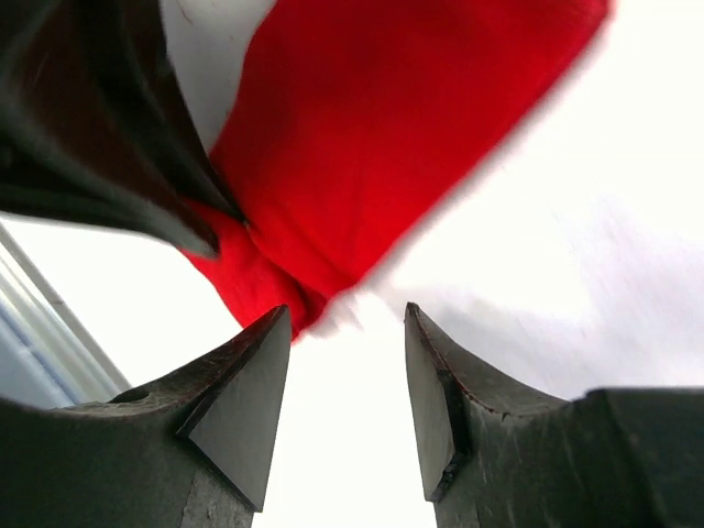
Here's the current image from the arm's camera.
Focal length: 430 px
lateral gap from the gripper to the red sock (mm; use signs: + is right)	9
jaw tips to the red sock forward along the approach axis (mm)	52
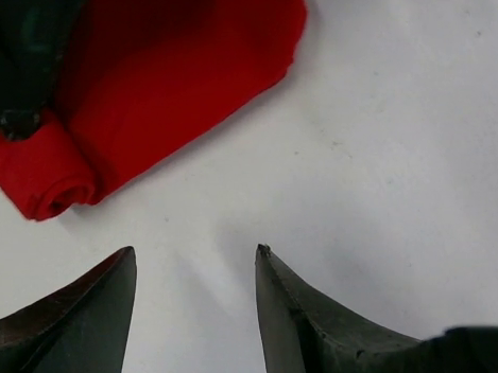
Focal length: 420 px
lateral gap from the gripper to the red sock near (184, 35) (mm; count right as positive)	-6
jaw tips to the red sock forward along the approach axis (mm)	92
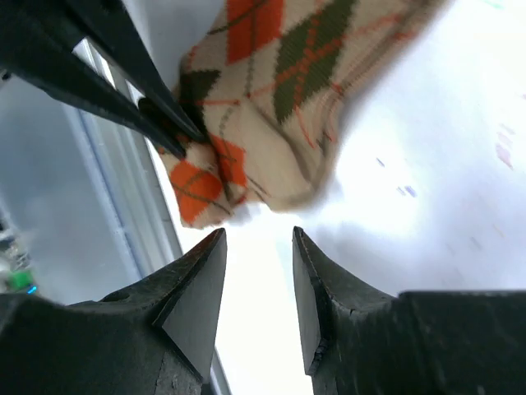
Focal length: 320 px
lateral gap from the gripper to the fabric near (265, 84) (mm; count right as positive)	3
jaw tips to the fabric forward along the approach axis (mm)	52
